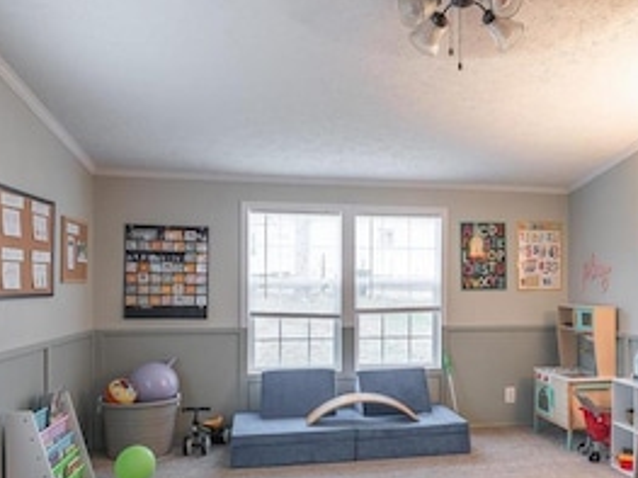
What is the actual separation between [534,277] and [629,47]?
2.84m

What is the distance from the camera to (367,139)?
4621mm

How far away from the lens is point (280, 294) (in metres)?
5.63

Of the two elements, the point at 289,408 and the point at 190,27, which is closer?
the point at 190,27

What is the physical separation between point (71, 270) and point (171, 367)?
3.47 feet

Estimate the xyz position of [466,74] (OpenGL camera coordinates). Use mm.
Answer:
(881, 941, -3636)

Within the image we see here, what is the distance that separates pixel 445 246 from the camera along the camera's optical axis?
565 cm

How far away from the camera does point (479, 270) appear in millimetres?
5644

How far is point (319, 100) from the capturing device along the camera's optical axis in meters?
4.03

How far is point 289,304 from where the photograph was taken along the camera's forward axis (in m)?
5.63

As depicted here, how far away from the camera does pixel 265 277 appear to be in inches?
222

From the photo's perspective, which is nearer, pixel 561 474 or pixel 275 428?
pixel 561 474

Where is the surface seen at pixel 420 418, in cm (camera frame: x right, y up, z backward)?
(83, -145, -482)

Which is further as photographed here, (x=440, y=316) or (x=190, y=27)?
(x=440, y=316)

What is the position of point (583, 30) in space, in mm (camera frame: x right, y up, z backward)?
(1335, 1037, -3059)

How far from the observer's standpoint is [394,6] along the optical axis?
2.98 meters

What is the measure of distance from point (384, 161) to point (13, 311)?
108 inches

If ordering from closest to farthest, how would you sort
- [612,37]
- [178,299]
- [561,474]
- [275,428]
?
[612,37] → [561,474] → [275,428] → [178,299]

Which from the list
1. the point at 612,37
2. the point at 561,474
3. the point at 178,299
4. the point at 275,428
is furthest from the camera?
the point at 178,299

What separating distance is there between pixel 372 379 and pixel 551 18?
3.21 metres

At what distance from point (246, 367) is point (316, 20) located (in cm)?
327

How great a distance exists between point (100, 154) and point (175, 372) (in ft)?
5.92

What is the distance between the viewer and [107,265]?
555 centimetres
